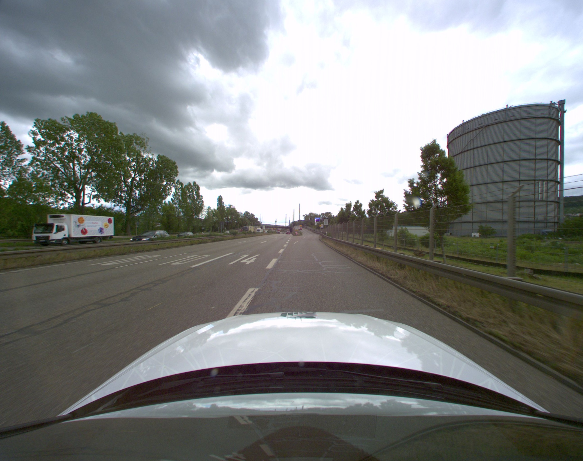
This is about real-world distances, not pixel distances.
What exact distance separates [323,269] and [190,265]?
5921 mm

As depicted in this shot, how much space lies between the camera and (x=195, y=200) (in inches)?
3123

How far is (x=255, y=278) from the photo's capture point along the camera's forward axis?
22.6 feet

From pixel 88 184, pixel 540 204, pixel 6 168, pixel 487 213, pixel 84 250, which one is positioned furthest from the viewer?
pixel 88 184

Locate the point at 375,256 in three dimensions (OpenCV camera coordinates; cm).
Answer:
(352, 119, 960)

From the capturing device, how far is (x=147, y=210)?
5008 centimetres

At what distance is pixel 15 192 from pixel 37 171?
13.3ft

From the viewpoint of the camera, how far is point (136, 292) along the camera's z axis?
5412 millimetres

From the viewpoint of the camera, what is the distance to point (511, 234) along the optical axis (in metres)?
4.25

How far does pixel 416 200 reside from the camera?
34.8ft

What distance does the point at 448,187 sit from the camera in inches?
393

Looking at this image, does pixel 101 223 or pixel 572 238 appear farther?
pixel 101 223

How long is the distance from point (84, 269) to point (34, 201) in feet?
111

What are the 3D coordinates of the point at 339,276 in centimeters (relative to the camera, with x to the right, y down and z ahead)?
(140, 149, 690)

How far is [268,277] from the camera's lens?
6.91 metres

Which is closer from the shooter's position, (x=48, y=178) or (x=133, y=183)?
(x=48, y=178)

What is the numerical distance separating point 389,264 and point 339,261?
266 cm

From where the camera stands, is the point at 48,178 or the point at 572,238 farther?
the point at 48,178

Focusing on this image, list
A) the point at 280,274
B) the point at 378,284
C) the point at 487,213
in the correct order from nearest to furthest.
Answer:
the point at 487,213 → the point at 378,284 → the point at 280,274

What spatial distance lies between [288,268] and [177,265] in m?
5.22

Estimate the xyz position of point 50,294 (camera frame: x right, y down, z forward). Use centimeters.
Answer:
(-591, 154, 526)

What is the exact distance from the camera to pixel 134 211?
5062cm

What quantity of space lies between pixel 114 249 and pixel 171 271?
29.9ft
